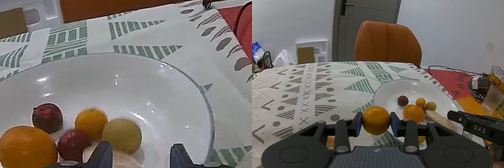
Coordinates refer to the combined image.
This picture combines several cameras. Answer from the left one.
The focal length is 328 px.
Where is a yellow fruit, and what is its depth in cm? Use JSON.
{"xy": [123, 135], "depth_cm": 21.9}
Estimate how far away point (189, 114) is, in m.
0.214
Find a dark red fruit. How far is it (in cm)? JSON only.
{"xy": [48, 116], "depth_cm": 25.6}
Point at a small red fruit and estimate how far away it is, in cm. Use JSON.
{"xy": [71, 144], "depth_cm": 21.3}
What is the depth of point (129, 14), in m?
0.479
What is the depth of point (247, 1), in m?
0.469
